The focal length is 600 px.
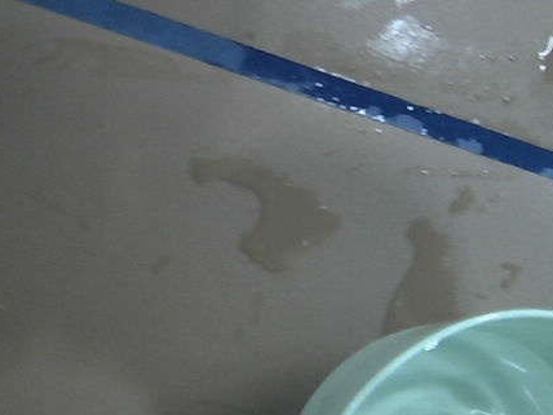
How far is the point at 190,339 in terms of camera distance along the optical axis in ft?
0.633

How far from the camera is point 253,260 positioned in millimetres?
199

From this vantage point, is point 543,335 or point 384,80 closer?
point 543,335

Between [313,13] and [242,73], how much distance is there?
0.032 m

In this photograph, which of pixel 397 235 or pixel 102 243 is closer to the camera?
pixel 102 243

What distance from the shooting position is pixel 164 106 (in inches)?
7.46

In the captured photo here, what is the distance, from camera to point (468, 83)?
221 mm

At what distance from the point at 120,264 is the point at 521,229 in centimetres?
14.6

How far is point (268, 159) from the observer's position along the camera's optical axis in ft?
0.655

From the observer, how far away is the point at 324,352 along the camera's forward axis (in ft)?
0.678

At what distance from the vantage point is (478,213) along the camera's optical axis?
22.3cm

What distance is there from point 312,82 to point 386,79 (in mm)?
28

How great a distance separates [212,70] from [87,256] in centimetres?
7.1

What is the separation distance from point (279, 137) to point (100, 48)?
63 millimetres

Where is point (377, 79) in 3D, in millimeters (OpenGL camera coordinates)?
(35, 44, -211)

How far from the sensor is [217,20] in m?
0.194

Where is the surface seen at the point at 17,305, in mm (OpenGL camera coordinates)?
(-78, -30, -177)

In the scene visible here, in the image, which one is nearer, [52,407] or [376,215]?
[52,407]

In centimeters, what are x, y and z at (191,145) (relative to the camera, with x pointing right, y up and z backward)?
(-2.7, 2.0, -19.2)

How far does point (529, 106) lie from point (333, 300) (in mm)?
103

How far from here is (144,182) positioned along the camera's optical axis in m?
0.188
